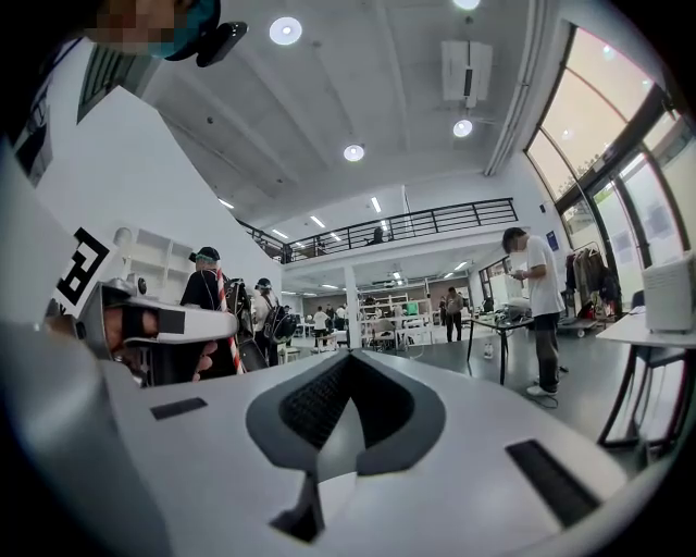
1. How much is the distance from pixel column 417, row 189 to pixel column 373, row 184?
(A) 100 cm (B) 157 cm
B
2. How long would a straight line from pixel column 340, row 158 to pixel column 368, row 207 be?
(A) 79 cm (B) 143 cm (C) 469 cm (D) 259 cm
D
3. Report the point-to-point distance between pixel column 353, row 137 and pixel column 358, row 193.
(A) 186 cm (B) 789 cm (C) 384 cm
A
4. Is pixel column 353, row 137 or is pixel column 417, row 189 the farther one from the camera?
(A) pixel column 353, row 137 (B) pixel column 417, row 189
B
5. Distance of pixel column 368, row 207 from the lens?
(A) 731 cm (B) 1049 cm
A
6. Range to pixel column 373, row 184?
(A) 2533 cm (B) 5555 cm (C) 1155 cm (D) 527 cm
D
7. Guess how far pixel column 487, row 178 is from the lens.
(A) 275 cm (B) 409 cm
B
